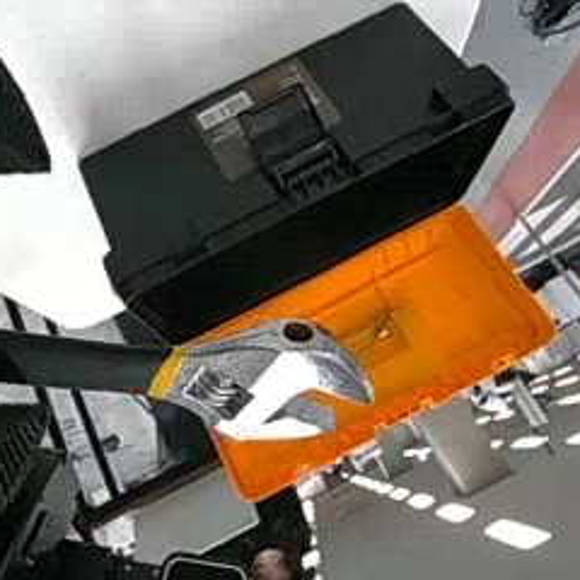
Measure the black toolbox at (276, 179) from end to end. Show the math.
Physical size ≈ 34.0 cm
Edge pixels: (106, 264), (491, 72)
Apparent size = √((491 - 106)² + (264 - 72)²) = 430 px
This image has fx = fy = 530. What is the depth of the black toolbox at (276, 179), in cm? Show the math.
Depth = focal length · physical size / apparent size = 530 · 34.0 / 430 = 41.9 cm
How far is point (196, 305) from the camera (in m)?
0.567
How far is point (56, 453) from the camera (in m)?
0.263
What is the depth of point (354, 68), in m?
0.444
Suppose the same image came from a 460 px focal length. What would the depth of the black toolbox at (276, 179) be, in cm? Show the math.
Depth = focal length · physical size / apparent size = 460 · 34.0 / 430 = 36.4 cm
